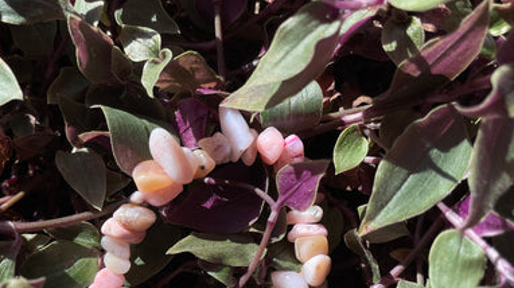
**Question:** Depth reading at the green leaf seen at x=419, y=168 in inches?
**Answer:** 10.5

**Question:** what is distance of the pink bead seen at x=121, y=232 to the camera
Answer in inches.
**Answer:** 11.5

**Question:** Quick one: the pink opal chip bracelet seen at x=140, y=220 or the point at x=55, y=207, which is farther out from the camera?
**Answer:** point at x=55, y=207

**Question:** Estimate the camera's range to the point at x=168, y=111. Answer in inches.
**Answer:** 12.2

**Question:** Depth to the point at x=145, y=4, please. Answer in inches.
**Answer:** 12.2

